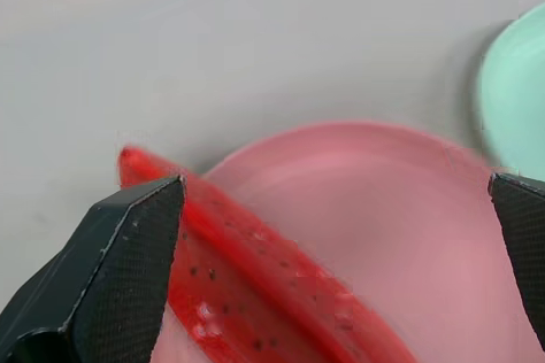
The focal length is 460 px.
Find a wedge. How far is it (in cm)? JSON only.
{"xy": [274, 298], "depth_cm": 17.9}
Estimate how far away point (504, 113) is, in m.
0.263
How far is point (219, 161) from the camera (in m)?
0.271
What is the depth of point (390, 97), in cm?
28.4
